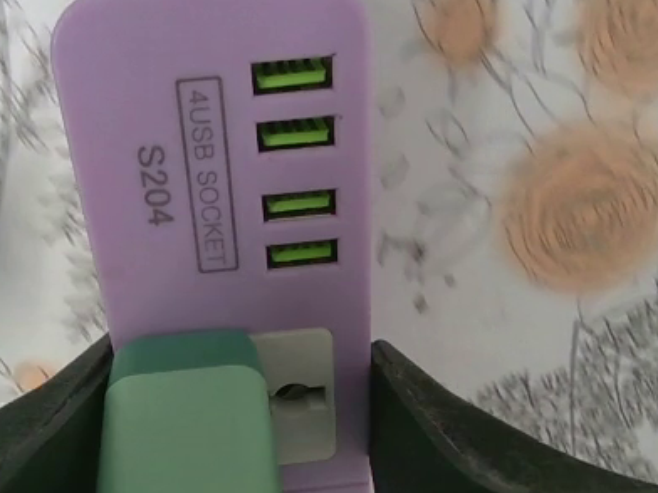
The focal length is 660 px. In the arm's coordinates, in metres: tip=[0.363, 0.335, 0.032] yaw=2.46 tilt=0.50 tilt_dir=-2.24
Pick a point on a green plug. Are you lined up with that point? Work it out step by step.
Green plug: pixel (187, 487)
Spot straight below the gripper: (252, 350)
Offset right in the picture ≈ -0.008 m
Offset up in the picture ≈ 0.007 m, after correcting for the viewing angle (in raw pixels, the point is below the landing spot)
Picture right, in the arm's axes = (cos(yaw), sin(yaw)) = (cos(2.46), sin(2.46)) = (-0.777, 0.630)
Picture up, in the arm's axes = (-sin(yaw), cos(yaw)) = (-0.630, -0.777)
Move = offset right × picture right + offset up × picture up = -0.008 × (-0.777, 0.630) + 0.007 × (-0.630, -0.777) = (0.002, -0.010) m
Goal = tip + move = (0.363, 0.335) + (0.002, -0.010) = (0.365, 0.325) m
Distance to move = √(0.002² + (-0.010)²) = 0.010 m
Lined up (within 0.02 m)? 0.010 < 0.02, so yes
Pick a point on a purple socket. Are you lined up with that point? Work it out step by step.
Purple socket: pixel (207, 118)
Spot straight below the gripper: (252, 350)
Offset right in the picture ≈ -0.007 m
Offset up in the picture ≈ 0.056 m
Picture right, in the arm's axes = (cos(yaw), sin(yaw)) = (cos(2.46), sin(2.46)) = (-0.777, 0.630)
Picture up, in the arm's axes = (-sin(yaw), cos(yaw)) = (-0.630, -0.777)
Move = offset right × picture right + offset up × picture up = -0.007 × (-0.777, 0.630) + 0.056 × (-0.630, -0.777) = (-0.030, -0.048) m
Goal = tip + move = (0.363, 0.335) + (-0.030, -0.048) = (0.333, 0.287) m
Distance to move = √((-0.030)² + (-0.048)²) = 0.057 m
Lined up (within 0.02 m)? 0.057 ≥ 0.02, so no
